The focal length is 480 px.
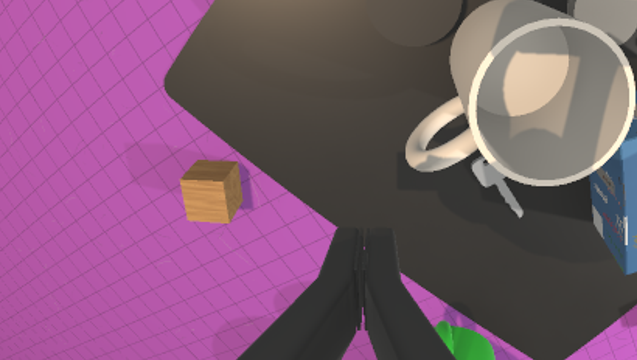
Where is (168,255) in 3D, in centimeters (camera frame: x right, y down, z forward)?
(-11.7, 5.8, 36.2)

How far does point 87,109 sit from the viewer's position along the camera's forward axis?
0.318 meters

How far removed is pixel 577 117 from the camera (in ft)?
0.717

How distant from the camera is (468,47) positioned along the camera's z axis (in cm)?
20.7

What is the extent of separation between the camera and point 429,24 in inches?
9.38

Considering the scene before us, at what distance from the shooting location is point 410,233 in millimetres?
316

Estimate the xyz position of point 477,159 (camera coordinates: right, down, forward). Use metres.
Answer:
(0.097, -0.012, 0.283)

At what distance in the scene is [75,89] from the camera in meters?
0.313

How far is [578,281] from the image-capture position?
0.314 metres

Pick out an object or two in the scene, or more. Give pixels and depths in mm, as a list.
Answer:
- mug (532, 95): 257 mm
- cap (606, 6): 217 mm
- block (212, 191): 293 mm
- key (493, 177): 284 mm

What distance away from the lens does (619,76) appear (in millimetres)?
173
